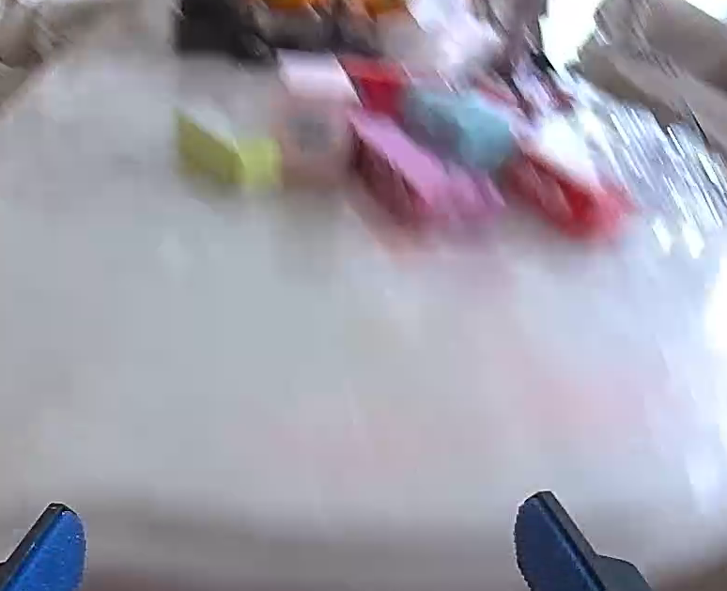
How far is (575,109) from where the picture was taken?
2.197ft

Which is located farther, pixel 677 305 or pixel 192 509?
pixel 677 305

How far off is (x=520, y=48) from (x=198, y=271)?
56.8 centimetres

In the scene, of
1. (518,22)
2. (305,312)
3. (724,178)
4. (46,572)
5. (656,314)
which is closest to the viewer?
(46,572)

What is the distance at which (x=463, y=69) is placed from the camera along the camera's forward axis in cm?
65.7

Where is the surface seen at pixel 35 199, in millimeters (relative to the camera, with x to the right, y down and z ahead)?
(-198, -64, 311)

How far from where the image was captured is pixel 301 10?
69.6cm

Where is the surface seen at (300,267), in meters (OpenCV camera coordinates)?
(-0.031, -0.014, 0.288)

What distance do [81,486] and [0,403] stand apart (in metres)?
0.054

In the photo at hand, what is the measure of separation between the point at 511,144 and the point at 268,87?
255mm

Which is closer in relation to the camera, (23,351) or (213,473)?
(213,473)

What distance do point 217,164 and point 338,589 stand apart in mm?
276

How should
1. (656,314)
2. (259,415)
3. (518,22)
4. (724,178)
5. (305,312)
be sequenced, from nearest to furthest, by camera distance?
1. (259,415)
2. (305,312)
3. (656,314)
4. (724,178)
5. (518,22)

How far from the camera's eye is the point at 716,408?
0.256 metres

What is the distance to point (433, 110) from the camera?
0.402m

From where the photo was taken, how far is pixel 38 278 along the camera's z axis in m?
0.249

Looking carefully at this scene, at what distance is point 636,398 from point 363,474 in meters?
0.142

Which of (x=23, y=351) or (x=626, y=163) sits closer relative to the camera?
(x=23, y=351)

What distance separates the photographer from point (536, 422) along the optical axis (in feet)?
0.746

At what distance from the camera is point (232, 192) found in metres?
0.345

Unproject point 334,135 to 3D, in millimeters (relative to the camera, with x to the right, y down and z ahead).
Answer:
(-17, -102, 360)

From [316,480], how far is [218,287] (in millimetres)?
114

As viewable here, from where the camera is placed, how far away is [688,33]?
133.7cm
